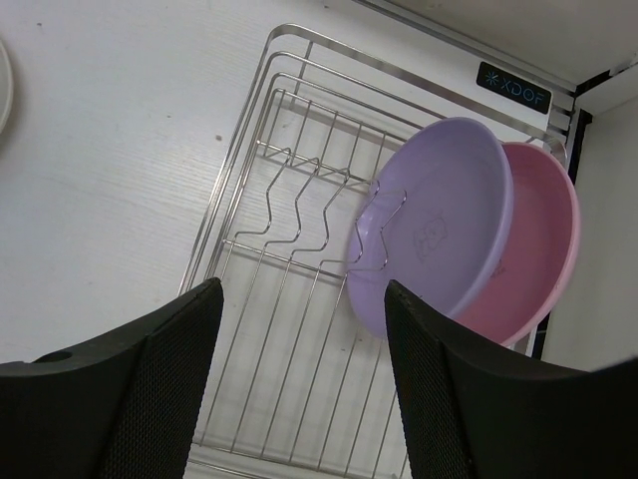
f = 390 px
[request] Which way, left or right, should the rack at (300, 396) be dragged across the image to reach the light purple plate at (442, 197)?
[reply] right
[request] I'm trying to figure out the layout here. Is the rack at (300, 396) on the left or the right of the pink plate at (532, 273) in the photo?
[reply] left
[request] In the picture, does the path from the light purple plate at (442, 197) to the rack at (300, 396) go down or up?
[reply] down
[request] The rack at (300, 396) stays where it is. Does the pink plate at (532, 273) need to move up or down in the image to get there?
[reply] down
